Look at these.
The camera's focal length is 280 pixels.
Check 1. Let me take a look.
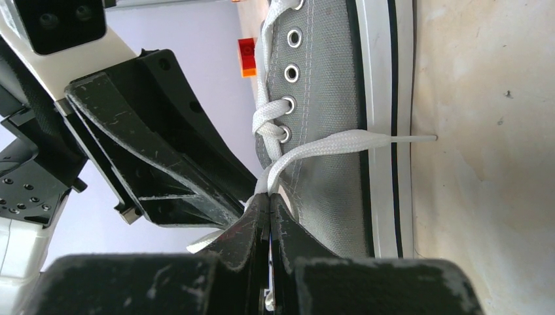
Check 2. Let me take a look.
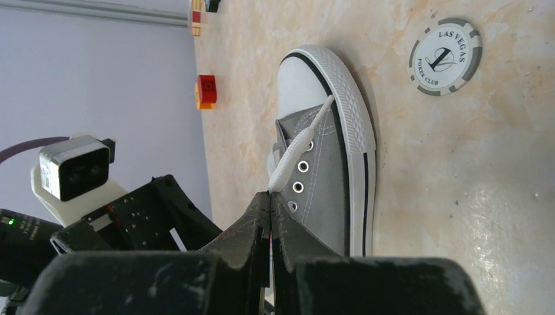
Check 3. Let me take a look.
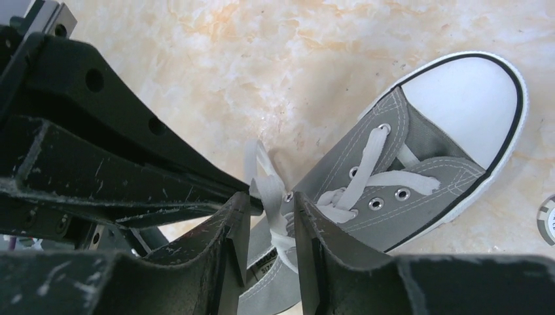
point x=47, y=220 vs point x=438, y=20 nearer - Point x=47, y=220.
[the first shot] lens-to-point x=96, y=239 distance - 72.8 centimetres.
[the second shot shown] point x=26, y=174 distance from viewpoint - 65.0 centimetres.
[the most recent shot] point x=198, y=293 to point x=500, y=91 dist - 18.5 centimetres.
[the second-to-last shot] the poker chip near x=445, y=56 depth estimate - 15.0 centimetres.
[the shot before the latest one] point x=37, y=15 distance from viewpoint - 69.4 centimetres.
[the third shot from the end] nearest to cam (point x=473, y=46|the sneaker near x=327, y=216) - Point x=473, y=46.
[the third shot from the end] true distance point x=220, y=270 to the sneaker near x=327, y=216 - 11.6 centimetres.
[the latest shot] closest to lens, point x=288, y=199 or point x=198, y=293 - Point x=198, y=293.
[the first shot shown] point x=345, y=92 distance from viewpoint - 12.3 centimetres.
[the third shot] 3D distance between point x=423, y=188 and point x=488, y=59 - 8.4 centimetres.
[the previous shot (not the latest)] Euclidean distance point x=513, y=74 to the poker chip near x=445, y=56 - 3.4 centimetres.
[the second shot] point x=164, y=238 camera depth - 26.3 centimetres.
